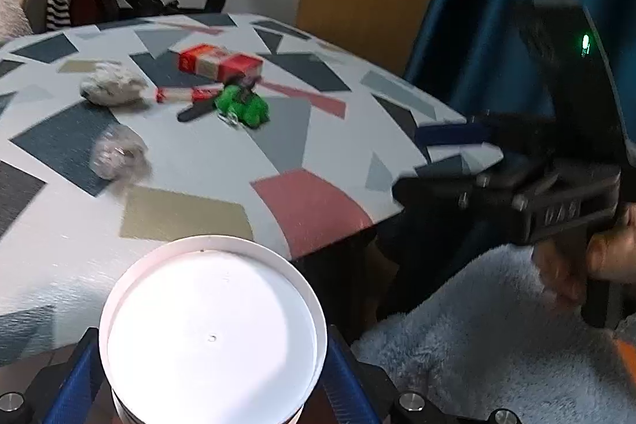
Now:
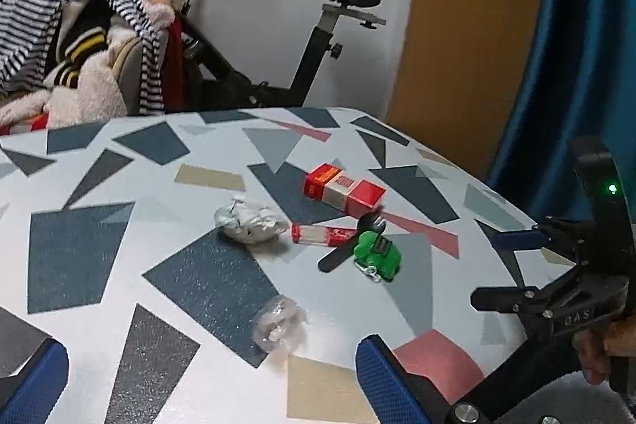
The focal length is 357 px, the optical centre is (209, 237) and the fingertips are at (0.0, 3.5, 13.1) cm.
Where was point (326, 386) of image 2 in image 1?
[165, 210]
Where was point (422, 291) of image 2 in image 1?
[293, 139]
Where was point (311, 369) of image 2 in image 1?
[152, 196]
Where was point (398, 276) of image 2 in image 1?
[266, 126]
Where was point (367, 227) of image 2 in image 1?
[233, 84]
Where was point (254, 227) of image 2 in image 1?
[111, 85]
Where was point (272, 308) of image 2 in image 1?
[103, 136]
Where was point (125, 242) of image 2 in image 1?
[1, 119]
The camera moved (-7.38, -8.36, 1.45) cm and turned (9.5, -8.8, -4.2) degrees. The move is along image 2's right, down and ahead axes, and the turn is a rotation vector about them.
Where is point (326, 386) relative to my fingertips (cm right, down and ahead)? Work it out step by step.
Match in image 1: (165, 210)
Lens distortion: too large to triangulate
Estimated depth ≈ 22.6 cm
Right of the camera ≈ 8.3 cm
Down from the camera ≈ 10.5 cm
Offset = (right, down, depth) − fingertips = (8.3, 10.5, 22.6) − (0.0, 3.5, 13.1) = (8.3, 7.0, 9.5) cm
Between the fingers? no
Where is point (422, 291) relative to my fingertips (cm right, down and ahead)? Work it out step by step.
Match in image 1: (293, 139)
Lens distortion: too large to triangulate
Estimated depth ≈ 29.7 cm
Right of the camera ≈ 20.5 cm
Down from the camera ≈ 5.2 cm
Offset = (right, down, depth) − fingertips = (20.5, 5.2, 29.7) − (0.0, 3.5, 13.1) = (20.5, 1.7, 16.6) cm
Between the fingers? no
